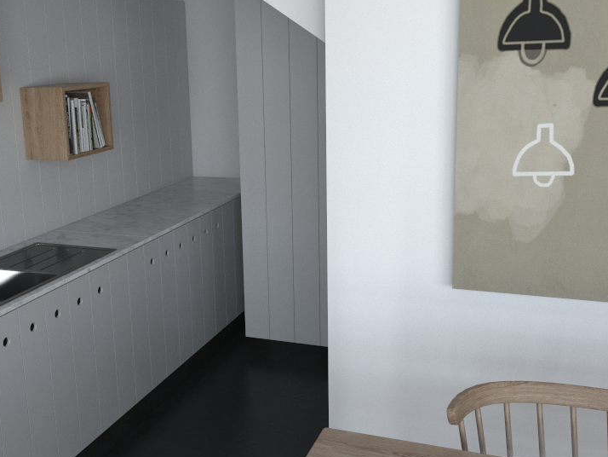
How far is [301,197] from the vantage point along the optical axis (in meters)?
4.12

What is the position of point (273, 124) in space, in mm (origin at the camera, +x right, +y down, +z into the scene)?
(-167, -566, 4070)

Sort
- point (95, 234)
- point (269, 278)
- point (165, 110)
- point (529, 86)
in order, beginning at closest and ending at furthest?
point (529, 86) → point (95, 234) → point (269, 278) → point (165, 110)

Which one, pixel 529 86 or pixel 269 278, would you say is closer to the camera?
pixel 529 86

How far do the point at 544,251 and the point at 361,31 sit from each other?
96 cm

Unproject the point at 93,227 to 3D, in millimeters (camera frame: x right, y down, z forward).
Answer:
(-1094, -6, 3833)

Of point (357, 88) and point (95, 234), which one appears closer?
point (357, 88)

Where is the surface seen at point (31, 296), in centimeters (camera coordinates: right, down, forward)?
(-103, 26, 278)

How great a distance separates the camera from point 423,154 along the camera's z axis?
2644mm

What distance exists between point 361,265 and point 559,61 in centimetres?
97

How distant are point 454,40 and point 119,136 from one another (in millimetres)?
2396

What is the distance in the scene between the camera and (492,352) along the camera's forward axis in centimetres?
273

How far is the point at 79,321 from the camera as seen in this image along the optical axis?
3.09m

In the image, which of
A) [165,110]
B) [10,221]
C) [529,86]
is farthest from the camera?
[165,110]

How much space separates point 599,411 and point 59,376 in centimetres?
201

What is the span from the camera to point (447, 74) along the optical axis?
8.38 feet

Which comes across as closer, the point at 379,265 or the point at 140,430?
the point at 379,265

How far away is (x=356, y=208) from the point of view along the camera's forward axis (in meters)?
2.77

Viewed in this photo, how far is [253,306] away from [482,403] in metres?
2.58

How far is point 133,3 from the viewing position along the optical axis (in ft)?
14.3

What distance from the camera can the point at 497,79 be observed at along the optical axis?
245 cm

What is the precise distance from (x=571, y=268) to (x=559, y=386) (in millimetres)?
712

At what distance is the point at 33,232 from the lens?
364 centimetres
